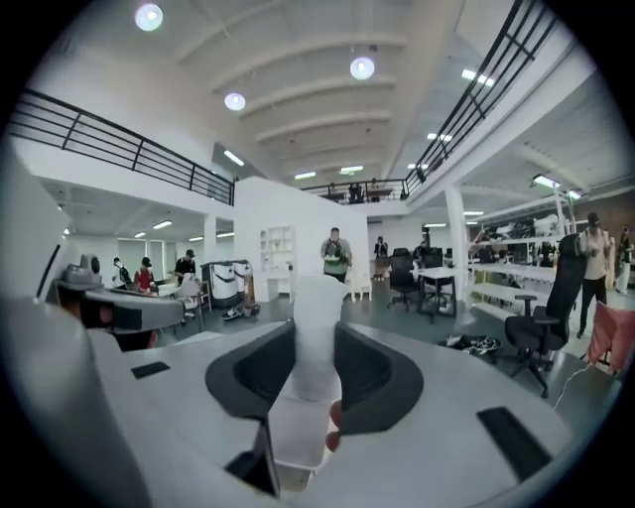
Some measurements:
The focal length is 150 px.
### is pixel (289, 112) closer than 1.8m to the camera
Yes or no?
no

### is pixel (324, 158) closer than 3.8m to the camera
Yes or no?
no

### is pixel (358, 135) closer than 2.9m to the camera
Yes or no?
no

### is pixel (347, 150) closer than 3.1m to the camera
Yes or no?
no

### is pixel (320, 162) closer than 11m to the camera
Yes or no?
yes

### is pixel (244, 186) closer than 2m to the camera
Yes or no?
no

